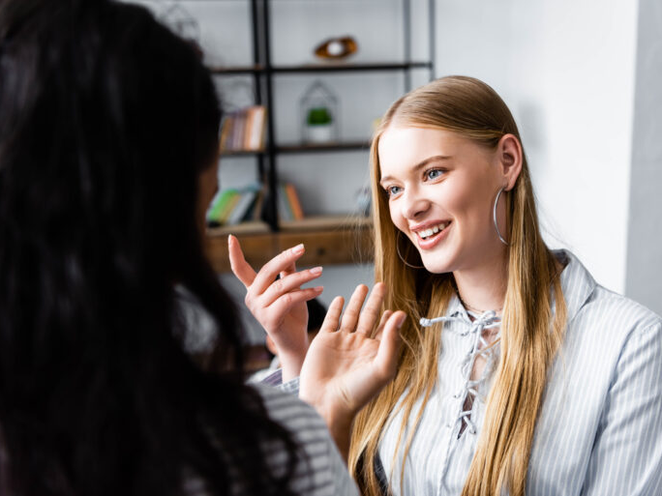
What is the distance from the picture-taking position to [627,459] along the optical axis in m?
1.12

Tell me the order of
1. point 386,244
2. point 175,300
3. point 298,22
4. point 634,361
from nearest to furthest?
point 175,300 → point 634,361 → point 386,244 → point 298,22

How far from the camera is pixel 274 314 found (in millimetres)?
1160

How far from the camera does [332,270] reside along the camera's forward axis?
434cm

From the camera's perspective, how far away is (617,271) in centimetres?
286

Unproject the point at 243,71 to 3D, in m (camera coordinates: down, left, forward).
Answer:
(-1.02, 0.51, 3.78)

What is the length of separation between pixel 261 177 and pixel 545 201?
1.70 meters

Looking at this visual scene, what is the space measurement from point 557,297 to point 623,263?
5.67 feet

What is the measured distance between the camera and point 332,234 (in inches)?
150

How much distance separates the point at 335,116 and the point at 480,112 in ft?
9.79

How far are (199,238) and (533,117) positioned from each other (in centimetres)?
327

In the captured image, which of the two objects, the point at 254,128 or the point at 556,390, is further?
the point at 254,128

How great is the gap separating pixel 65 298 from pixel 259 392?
224 millimetres

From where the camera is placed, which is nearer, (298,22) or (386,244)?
(386,244)

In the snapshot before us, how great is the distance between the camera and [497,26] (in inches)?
156

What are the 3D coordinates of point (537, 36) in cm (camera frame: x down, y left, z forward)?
(-112, -109, 350)

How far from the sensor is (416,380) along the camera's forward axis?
1.37m

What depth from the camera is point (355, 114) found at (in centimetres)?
418

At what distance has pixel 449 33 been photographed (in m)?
4.10

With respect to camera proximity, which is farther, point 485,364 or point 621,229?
point 621,229

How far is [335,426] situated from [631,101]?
7.68ft

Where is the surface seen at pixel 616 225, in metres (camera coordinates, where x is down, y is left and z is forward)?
(-0.10, -1.22, 2.84)

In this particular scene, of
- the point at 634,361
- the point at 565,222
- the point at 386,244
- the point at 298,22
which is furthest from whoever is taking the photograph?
the point at 298,22
